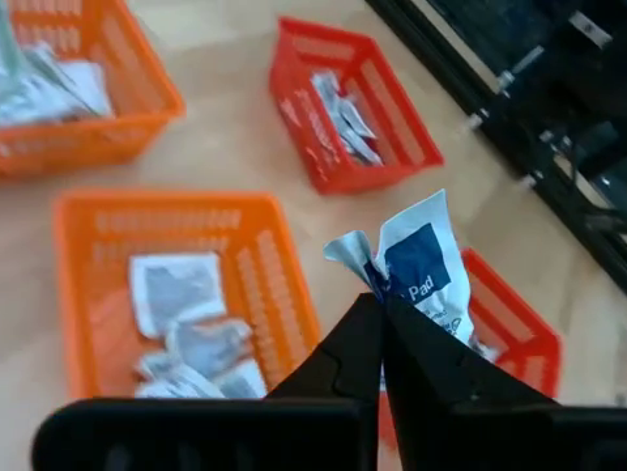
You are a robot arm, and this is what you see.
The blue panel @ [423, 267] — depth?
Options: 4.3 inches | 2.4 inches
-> 4.3 inches
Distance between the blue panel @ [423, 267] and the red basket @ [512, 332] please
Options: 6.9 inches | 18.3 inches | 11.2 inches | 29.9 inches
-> 11.2 inches
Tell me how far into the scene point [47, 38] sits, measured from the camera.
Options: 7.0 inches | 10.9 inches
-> 10.9 inches
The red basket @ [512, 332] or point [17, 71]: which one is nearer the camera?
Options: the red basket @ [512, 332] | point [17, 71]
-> point [17, 71]
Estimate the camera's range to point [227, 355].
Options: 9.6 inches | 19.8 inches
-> 9.6 inches
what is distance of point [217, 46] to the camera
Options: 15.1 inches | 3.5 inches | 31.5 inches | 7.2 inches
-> 15.1 inches
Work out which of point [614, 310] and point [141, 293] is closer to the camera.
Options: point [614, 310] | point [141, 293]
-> point [141, 293]
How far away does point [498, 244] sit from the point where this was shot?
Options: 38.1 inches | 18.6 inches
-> 18.6 inches
